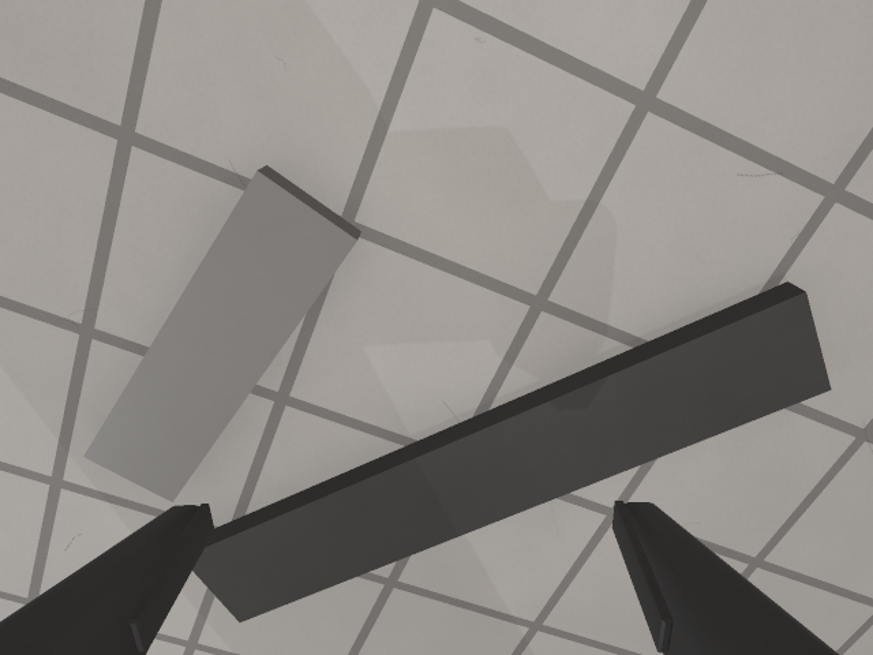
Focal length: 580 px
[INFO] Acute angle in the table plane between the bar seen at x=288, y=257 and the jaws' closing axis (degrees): 51
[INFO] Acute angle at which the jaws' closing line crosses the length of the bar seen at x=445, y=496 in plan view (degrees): 25
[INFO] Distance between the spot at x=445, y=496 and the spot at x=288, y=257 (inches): 3
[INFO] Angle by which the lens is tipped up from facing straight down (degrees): 24
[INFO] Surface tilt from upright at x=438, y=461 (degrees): 90
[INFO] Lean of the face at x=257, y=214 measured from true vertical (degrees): 90
